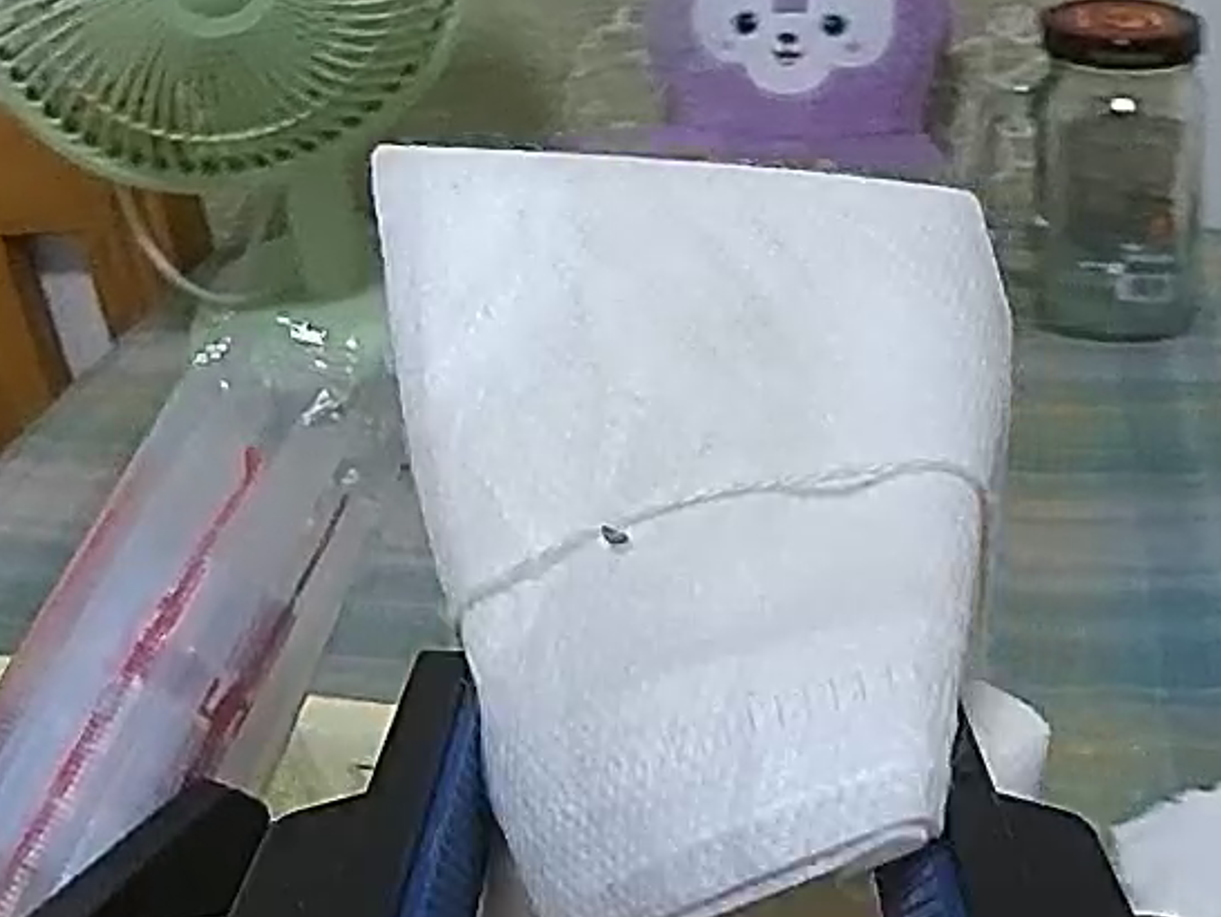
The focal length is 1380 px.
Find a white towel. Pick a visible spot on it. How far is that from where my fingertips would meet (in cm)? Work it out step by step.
Where the fingertips would meet: at (687, 726), depth ≈ 12.9 cm
White towel: at (705, 408), depth ≈ 11.6 cm
Forward = object depth - fingertip depth = 11.6 - 12.9 = -1.3 cm
Right of the fingertips ≈ 0.1 cm
Down from the fingertips ≈ -3.1 cm
Straight-line distance = √(forward² + right² + down²) = √((-1.3)² + 0.1² + (-3.1)²) = 3.4 cm
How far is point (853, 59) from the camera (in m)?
0.602
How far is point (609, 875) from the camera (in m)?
0.095
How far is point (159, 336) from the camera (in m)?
0.699
